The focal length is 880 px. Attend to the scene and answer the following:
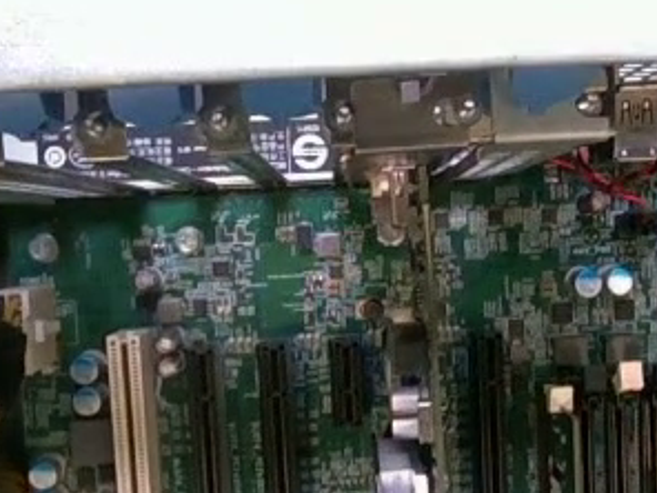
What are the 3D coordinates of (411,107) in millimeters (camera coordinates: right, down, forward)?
(14, -23, 145)

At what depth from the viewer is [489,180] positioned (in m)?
0.25

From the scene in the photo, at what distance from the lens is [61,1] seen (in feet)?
0.34

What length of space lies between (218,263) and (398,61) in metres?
0.16

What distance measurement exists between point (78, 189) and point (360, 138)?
0.328 feet

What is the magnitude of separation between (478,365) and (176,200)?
0.325 ft

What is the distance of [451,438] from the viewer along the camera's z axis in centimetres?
25.4

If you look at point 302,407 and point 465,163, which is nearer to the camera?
point 465,163

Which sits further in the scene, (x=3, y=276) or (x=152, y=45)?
(x=3, y=276)

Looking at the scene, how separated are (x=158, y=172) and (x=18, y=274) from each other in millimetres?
93

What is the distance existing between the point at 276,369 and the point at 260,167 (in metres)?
0.08

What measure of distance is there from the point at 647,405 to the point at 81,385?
0.17 m

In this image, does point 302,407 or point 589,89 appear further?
point 302,407

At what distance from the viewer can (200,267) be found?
256 millimetres

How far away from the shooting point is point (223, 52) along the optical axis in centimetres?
10.3

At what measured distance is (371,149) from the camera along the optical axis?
0.15 m

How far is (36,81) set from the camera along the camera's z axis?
0.339 ft

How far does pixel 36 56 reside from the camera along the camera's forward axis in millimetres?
103

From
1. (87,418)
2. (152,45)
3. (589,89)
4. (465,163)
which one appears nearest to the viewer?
(152,45)

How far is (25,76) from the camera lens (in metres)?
0.10

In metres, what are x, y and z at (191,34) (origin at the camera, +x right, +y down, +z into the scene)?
(-0.016, -0.024, 0.103)

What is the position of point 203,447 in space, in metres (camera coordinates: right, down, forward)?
(-0.036, 0.058, 0.250)

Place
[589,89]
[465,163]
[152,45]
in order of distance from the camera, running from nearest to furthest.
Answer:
[152,45] < [589,89] < [465,163]
